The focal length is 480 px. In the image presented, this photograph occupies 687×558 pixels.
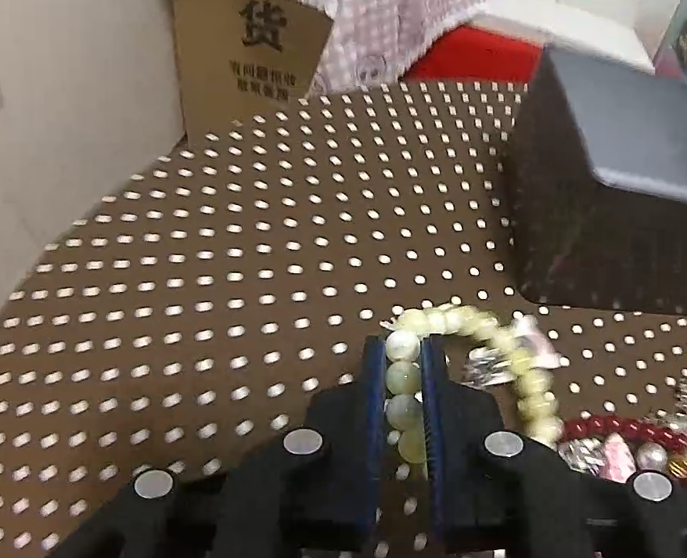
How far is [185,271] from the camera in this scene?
18.4 centimetres

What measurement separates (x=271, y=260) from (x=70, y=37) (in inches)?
28.47

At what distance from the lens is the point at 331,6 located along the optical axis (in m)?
0.656

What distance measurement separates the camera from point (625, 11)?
45.11 inches

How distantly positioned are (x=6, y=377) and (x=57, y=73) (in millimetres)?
702

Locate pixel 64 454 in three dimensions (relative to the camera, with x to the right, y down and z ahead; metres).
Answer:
(-0.097, 0.061, 0.139)

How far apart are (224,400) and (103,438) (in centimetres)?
4.6

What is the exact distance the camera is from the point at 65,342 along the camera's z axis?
0.530ft

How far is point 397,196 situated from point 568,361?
0.104m

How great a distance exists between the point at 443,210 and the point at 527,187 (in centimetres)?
4.0

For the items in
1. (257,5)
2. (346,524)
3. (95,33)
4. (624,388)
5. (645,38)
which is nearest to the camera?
(346,524)

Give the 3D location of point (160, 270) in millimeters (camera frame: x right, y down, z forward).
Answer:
(-73, -2, 184)

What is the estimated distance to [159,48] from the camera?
0.887 meters

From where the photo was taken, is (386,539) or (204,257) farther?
(204,257)

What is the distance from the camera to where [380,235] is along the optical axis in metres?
0.204

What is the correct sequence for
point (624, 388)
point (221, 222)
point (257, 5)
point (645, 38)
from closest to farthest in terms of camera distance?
point (624, 388), point (221, 222), point (257, 5), point (645, 38)

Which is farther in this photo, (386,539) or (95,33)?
(95,33)

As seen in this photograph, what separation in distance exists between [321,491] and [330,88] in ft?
2.325

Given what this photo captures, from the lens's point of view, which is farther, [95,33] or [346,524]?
[95,33]

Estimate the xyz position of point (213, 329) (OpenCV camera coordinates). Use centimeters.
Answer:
(-4.8, 1.9, 17.2)

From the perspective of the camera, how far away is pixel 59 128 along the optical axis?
70.4 centimetres

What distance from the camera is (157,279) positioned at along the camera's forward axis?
181 millimetres

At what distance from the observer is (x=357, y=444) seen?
0.086 metres
